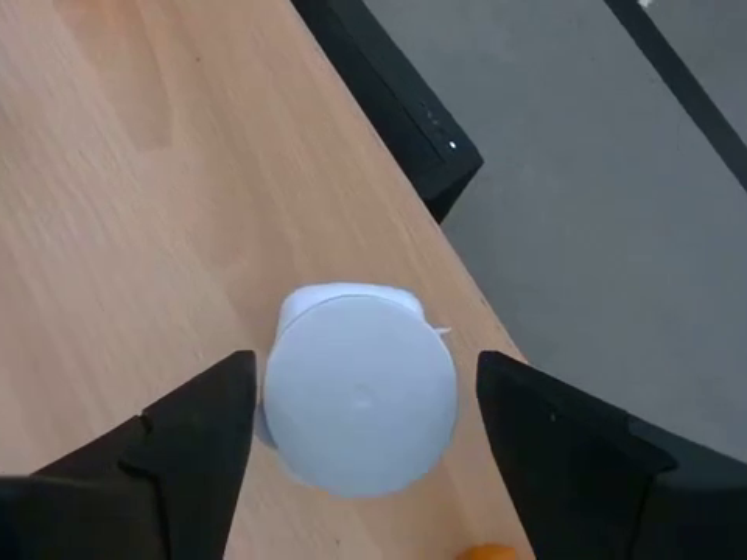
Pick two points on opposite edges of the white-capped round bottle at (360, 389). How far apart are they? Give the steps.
True span ≈ 3.7 cm
Edge pixels: (265, 389), (456, 389)
Span in pixels = 456 - 265 = 191 px
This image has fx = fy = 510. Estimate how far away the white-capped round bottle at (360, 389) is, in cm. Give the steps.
Depth = focal length · true span / span in pixels = 510 · 3.7 / 191 = 9.9 cm
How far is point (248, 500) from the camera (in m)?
0.18
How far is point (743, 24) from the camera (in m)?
1.16
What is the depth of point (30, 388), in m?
0.19
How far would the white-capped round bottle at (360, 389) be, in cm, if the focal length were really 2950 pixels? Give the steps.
Depth = focal length · true span / span in pixels = 2950 · 3.7 / 191 = 57.1 cm
